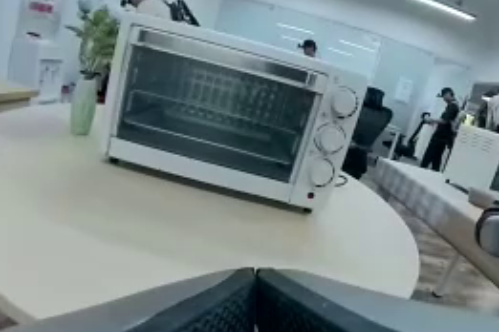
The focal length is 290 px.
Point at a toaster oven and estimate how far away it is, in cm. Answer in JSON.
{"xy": [220, 111], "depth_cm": 50.3}
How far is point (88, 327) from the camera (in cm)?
6.3
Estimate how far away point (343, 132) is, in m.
0.496
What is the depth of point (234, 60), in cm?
47.3
